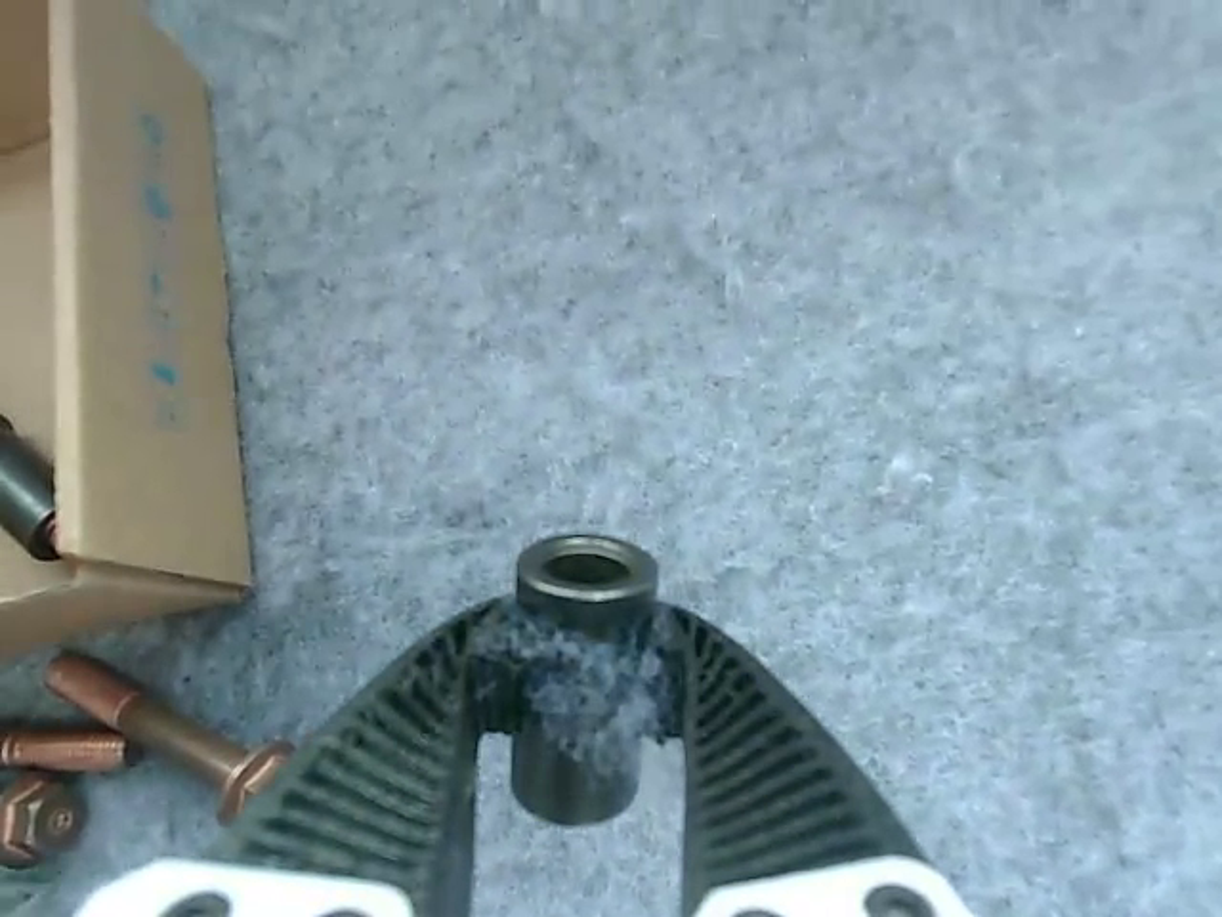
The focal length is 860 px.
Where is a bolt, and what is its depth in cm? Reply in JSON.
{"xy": [41, 810], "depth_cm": 19.2}
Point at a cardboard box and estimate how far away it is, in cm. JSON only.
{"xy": [117, 373], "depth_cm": 17.7}
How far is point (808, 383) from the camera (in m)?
0.191
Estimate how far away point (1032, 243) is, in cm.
18.8
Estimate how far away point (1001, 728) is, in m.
0.166
